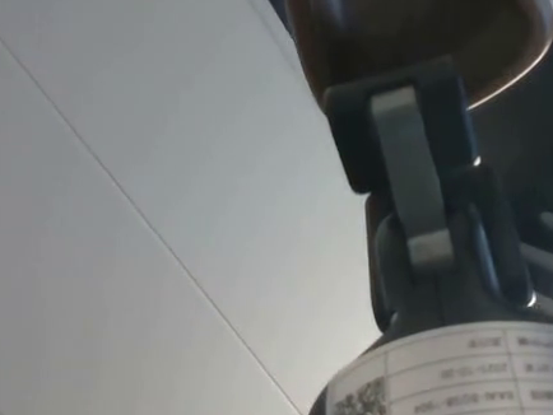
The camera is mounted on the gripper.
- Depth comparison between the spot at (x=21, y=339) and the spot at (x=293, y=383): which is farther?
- The spot at (x=293, y=383).
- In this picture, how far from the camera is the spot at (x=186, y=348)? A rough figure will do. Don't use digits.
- One hundred fifty-six centimetres.
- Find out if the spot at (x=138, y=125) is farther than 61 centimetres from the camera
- Yes.
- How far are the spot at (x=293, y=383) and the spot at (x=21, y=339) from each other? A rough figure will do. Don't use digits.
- Fifty-seven centimetres.
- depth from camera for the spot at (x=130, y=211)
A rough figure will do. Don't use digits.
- One hundred forty-six centimetres.
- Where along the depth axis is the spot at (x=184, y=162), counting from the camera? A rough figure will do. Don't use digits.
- One hundred forty-eight centimetres.
